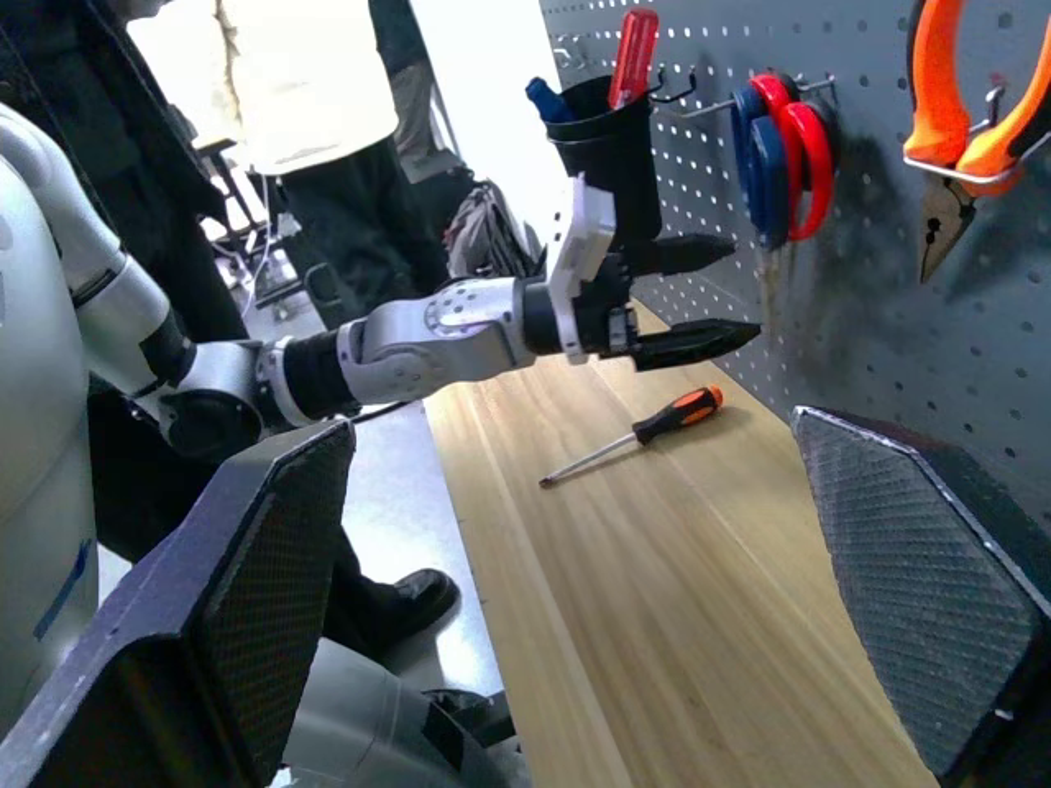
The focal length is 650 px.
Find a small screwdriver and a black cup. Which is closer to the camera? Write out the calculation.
Small screwdriver: pixel (692, 409), depth: about 57.0 cm
Black cup: pixel (603, 146), depth: about 45.1 cm
Comparison: 45.1 < 57.0
Answer: black cup
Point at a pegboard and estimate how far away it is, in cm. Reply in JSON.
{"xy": [943, 360], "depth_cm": 34.4}
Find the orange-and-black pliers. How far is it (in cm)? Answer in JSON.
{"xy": [940, 138], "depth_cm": 23.8}
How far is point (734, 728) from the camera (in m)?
0.35
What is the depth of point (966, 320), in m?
0.32
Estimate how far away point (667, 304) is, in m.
0.73
